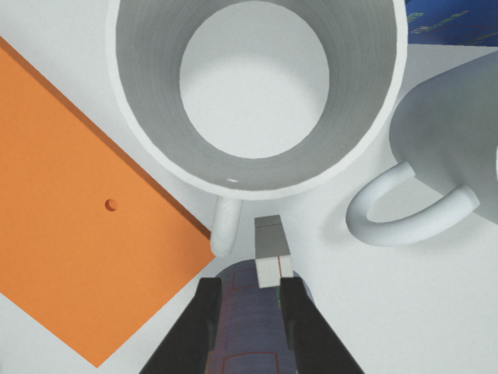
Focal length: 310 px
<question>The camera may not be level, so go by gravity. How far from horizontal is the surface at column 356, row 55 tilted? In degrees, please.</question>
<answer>90 deg</answer>
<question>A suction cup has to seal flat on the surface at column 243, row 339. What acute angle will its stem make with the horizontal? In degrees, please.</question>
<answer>0 deg</answer>
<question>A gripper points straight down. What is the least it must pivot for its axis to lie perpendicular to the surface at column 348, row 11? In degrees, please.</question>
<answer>90 deg</answer>
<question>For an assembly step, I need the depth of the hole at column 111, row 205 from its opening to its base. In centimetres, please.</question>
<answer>0.5 cm</answer>
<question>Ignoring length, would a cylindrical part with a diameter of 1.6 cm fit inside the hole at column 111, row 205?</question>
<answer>no</answer>
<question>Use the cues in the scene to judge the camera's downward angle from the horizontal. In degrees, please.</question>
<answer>77 deg</answer>
